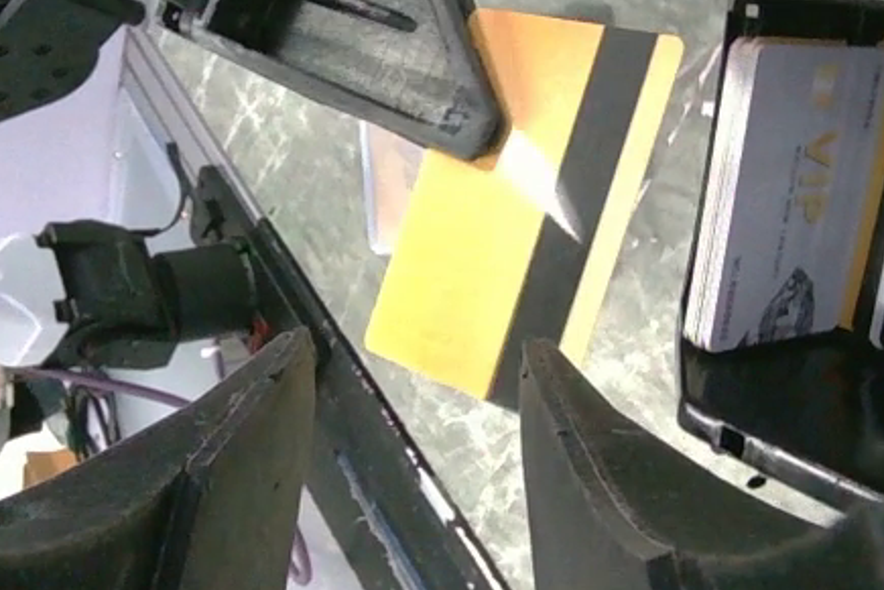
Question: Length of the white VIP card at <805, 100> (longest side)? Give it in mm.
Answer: 85

